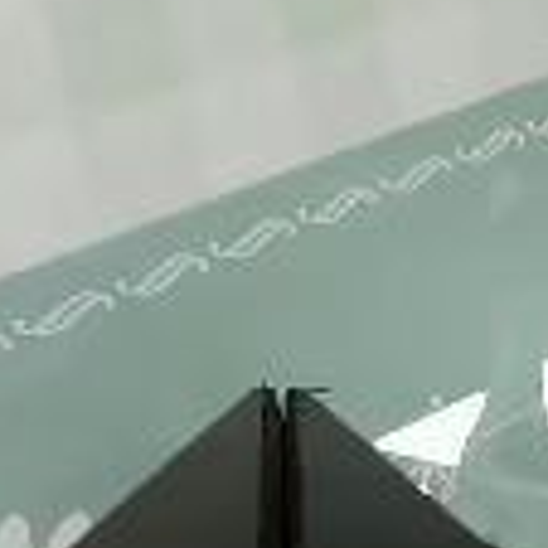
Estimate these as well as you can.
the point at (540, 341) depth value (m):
0.471
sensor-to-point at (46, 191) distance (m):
0.361
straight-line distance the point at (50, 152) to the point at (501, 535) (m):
0.250
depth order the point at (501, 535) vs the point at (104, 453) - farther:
point at (501, 535)
